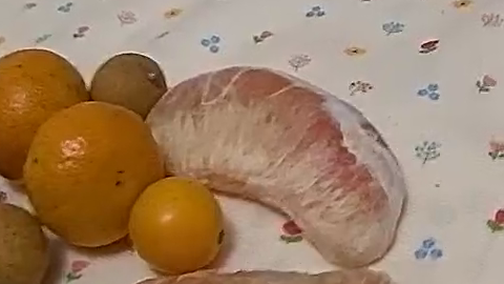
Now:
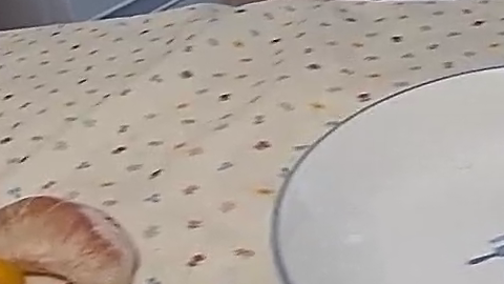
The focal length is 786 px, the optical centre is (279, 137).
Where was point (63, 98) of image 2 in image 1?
out of view
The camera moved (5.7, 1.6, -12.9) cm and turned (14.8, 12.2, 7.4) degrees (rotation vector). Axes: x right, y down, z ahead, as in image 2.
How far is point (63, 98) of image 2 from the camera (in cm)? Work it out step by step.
Same point in image 1: out of view, so can't triangulate
Depth: about 50.7 cm
